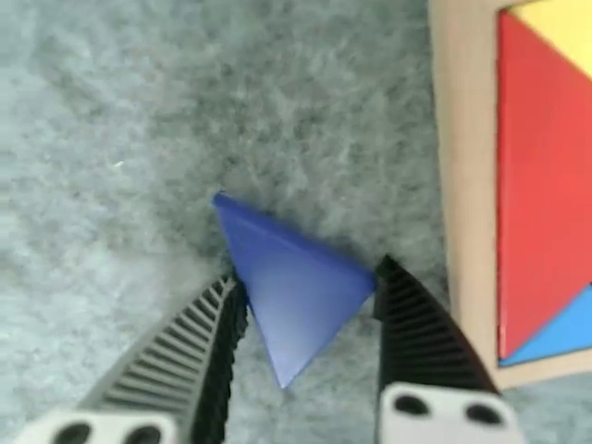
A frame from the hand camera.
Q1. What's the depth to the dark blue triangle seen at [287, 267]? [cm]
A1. Roughly 10.5 cm.

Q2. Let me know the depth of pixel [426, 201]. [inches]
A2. Depth: 3.9 in.

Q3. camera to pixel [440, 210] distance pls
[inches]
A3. I'd say 4.0 in.

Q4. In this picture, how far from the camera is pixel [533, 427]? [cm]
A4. 14.7 cm from the camera.

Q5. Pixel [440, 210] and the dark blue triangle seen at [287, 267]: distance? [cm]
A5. Approximately 4.0 cm.

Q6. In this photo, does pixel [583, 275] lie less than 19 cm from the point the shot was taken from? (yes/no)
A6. Yes

